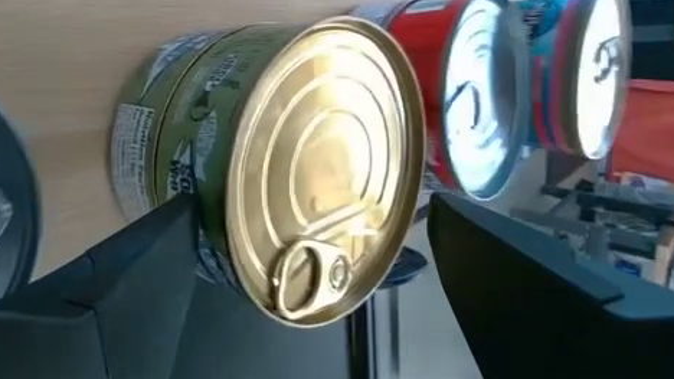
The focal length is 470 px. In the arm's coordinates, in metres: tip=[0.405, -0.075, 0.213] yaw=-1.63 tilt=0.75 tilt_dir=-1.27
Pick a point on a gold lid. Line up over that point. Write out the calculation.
Gold lid: pixel (333, 166)
Going straight down, the gripper lands at: (282, 198)
Error right in the image ≈ 0.020 m
Error up in the image ≈ 0.005 m
Image right, in the arm's axes = (cos(yaw), sin(yaw)) = (cos(-1.63), sin(-1.63)) = (-0.059, -0.998)
Image up, in the arm's axes = (-sin(yaw), cos(yaw)) = (0.998, -0.059)
Move = error right · image right + error up · image up = 0.020 · (-0.059, -0.998) + 0.005 · (0.998, -0.059) = (0.004, -0.020) m
New position = tip + move = (0.405, -0.075) + (0.004, -0.020) = (0.409, -0.095) m
Distance to move = √(0.004² + (-0.020)²) = 0.02040 m
Lined up before moving (within 0.02 m)? 0.02040 ≥ 0.02, so no
